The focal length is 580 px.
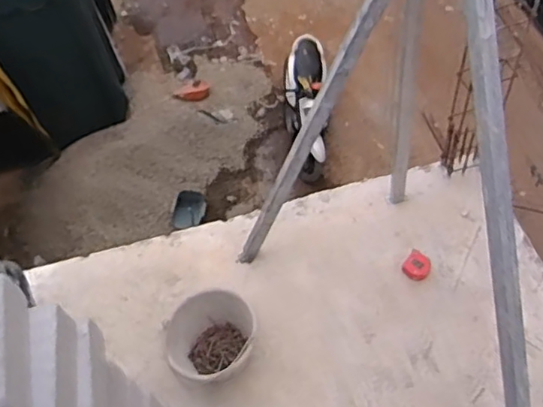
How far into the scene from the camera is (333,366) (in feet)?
5.273

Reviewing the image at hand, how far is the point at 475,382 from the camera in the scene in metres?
1.522

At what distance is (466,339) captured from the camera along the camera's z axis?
159.4 cm

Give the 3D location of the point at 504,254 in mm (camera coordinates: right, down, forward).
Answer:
(425, 94, 1042)

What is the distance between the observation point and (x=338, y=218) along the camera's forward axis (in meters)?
1.905

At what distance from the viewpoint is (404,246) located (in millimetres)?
1852

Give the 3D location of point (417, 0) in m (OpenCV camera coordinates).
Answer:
(0.323, -0.447, 1.266)

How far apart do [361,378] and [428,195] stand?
67.6 cm

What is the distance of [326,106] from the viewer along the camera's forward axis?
139.4cm

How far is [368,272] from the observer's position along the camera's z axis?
1.777 m

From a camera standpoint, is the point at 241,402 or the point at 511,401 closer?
the point at 511,401

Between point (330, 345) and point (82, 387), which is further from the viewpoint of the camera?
point (330, 345)

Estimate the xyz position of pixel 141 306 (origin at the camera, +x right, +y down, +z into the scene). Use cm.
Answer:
(-38.8, 30.9, 176.1)

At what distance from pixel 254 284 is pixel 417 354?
52.4 centimetres

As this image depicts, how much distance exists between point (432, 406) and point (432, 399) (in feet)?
0.066

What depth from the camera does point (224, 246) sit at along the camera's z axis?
1.911 m

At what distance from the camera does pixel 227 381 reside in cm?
149.7

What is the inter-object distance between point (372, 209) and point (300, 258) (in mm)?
311

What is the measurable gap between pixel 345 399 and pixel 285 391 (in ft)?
0.537

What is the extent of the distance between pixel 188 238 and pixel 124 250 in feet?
0.698

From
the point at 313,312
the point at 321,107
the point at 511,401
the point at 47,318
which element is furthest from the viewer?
the point at 313,312

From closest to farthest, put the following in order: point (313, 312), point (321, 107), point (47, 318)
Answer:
point (47, 318), point (321, 107), point (313, 312)

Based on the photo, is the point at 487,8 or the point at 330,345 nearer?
the point at 487,8
